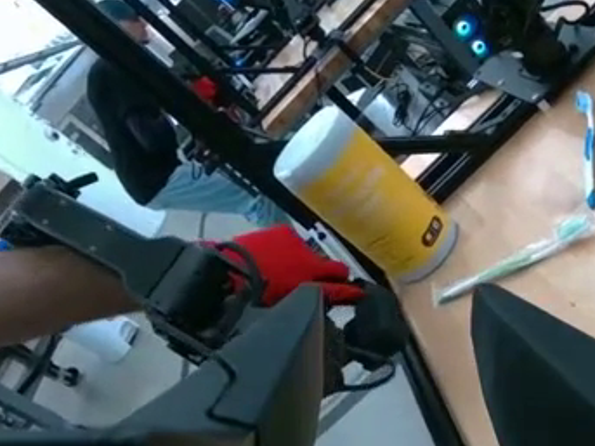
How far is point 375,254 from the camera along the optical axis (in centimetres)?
67.0

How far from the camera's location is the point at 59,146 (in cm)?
581.8

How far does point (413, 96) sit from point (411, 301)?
8.009ft

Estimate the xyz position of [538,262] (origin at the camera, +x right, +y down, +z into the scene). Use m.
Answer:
(0.240, 0.040, 0.536)

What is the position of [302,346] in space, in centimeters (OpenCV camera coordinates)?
(0.1, 1.7, 7.8)

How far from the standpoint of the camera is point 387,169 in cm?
63.3

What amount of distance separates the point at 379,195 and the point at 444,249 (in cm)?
11.0

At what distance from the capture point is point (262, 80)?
8.022 ft

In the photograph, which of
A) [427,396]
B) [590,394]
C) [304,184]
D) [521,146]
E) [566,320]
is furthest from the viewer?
[521,146]

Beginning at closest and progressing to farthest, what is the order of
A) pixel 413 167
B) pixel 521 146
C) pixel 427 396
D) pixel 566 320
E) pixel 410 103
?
1. pixel 566 320
2. pixel 427 396
3. pixel 521 146
4. pixel 413 167
5. pixel 410 103

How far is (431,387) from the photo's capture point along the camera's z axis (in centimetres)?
54.7

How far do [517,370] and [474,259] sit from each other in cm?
56.3

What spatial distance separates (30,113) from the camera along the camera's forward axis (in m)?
5.735

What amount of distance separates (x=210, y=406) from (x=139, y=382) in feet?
13.738

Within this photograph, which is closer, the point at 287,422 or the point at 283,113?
the point at 287,422

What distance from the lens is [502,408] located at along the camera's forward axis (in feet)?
0.290

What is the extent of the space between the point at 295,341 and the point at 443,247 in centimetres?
60.7

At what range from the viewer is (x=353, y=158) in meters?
0.610

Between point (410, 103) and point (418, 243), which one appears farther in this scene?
point (410, 103)

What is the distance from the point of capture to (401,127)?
2.840 metres

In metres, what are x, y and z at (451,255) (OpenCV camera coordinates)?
(0.186, 0.039, 0.657)

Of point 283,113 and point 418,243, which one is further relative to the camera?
point 283,113

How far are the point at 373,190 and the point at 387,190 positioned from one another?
0.017 m
